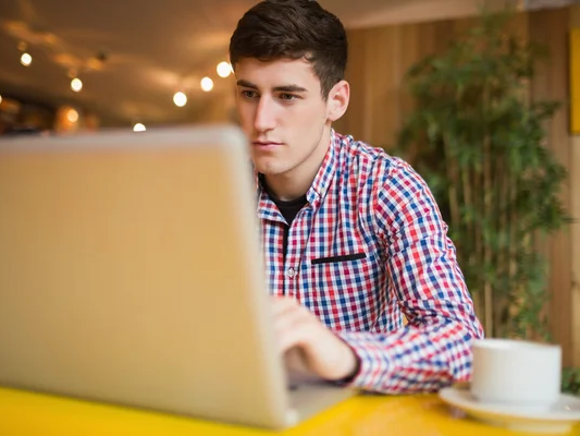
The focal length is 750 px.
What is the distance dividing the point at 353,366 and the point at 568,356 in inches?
143

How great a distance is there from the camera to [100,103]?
10.6 m

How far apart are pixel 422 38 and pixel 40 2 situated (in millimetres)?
3142

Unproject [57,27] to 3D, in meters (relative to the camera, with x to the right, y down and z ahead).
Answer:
(-2.08, -1.69, 6.67)

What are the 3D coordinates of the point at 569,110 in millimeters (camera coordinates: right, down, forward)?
(1575, -604, 4244)

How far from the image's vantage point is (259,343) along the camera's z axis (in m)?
0.66

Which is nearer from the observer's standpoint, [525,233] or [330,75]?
[330,75]

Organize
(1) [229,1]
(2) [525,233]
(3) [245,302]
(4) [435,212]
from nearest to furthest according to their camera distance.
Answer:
(3) [245,302]
(4) [435,212]
(2) [525,233]
(1) [229,1]

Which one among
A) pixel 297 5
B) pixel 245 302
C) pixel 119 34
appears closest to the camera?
pixel 245 302

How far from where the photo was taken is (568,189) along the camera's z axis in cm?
422

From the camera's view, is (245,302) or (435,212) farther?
(435,212)

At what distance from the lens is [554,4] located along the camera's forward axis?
461 centimetres

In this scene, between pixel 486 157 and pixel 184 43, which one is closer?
pixel 486 157

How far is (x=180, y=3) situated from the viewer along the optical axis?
588 cm

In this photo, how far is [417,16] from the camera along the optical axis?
208 inches

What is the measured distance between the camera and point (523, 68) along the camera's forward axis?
13.5 ft

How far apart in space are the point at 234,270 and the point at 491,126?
3.67 metres

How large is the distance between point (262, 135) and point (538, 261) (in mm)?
2802

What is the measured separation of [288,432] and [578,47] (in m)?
4.03

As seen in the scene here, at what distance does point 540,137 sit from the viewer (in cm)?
391

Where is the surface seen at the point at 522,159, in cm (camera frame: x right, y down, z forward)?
(120, -30, 389)

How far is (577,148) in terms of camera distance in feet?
13.8

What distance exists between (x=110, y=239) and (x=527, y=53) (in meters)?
3.92
